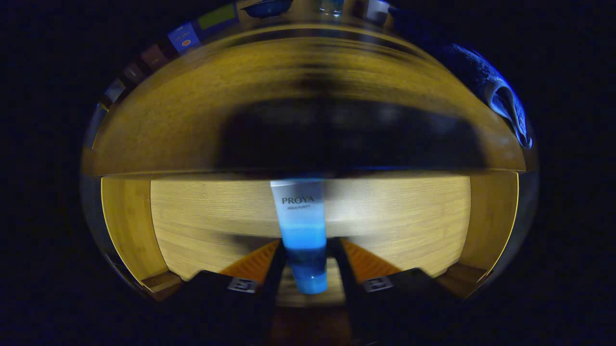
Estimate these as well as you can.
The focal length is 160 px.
> Taking depth into account, what's the distance between the spot at 401,257 and the spot at 350,218? Tell me briefly.
~9.8 cm
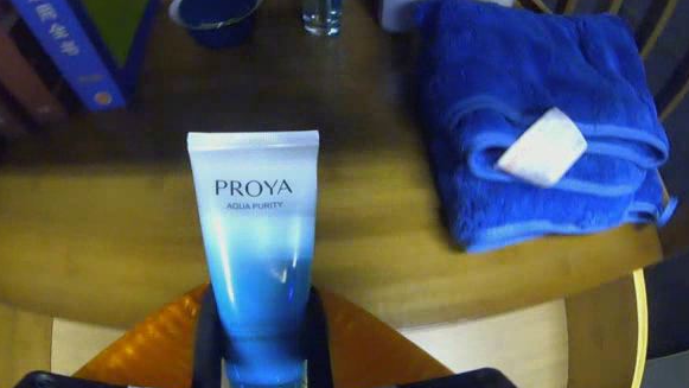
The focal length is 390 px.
> Taking depth into account, what's the distance between the blue-and-white squeeze tube at 256,253 and the spot at 578,99? Tell me briefly.
~20.4 cm
